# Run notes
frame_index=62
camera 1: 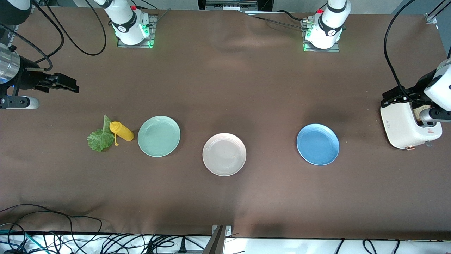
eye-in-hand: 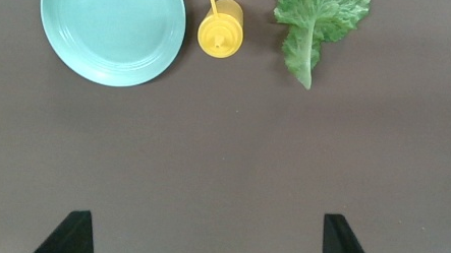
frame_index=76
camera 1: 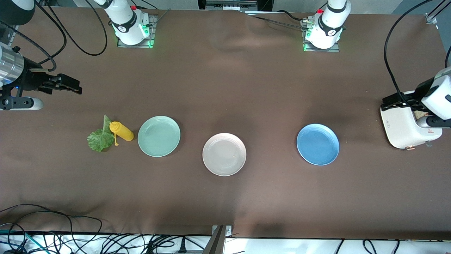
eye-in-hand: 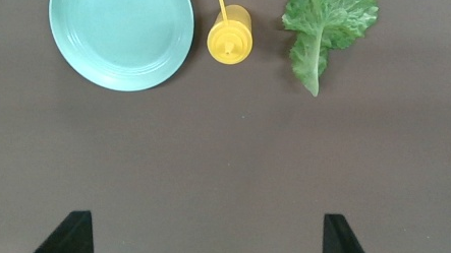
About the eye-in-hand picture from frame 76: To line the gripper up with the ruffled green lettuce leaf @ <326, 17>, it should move 13cm right and 10cm up.
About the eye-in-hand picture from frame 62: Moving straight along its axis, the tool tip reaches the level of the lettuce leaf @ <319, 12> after 37cm.
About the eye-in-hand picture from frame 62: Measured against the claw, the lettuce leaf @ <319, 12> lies right.
